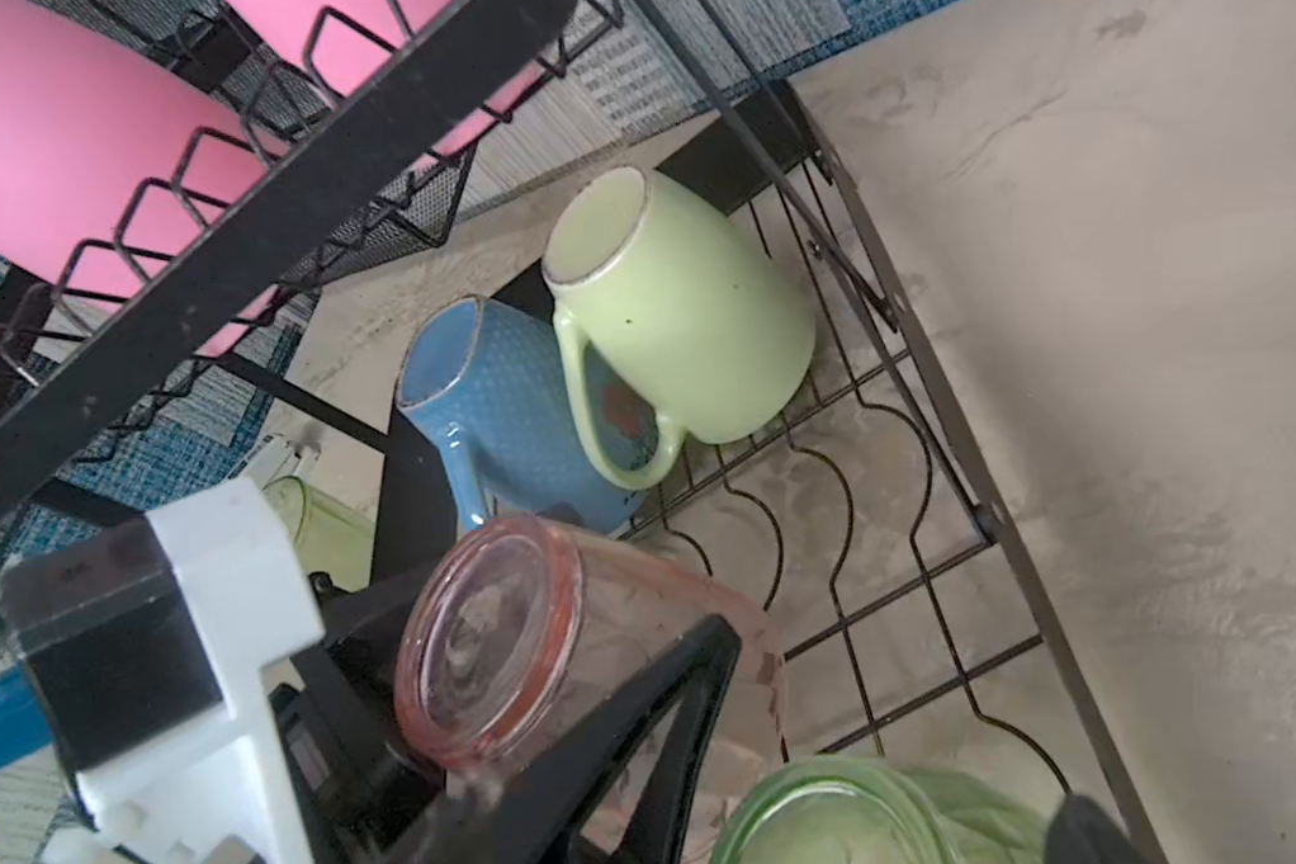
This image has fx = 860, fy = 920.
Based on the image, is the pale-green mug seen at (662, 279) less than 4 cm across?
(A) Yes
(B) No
B
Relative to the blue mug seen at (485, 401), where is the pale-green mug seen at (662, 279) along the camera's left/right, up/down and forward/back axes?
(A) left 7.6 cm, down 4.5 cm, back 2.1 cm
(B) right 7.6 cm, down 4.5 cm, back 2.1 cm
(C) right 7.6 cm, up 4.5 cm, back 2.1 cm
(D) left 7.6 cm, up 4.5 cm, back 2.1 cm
C
